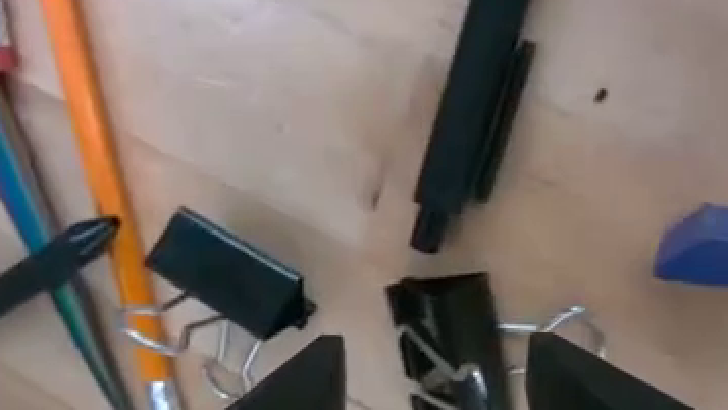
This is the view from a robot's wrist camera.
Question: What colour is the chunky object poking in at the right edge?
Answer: Blue

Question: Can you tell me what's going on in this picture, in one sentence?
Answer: A gripper's two dark fingers reach in over a pale wooden surface scattered with stationery, including binder clips, pens, pencils and a chunky object at the right edge.

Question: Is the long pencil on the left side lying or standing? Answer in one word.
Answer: Lying

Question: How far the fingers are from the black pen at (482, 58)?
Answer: About 0.053 m.

